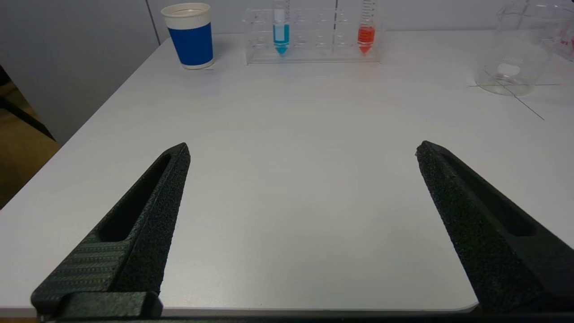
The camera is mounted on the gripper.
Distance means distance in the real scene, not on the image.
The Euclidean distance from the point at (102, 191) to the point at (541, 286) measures 34 cm.
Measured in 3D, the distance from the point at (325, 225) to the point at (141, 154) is 23 cm.
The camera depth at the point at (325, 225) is 26 cm.
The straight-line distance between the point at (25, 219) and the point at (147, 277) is 29 cm.
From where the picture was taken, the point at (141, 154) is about 34 cm away.
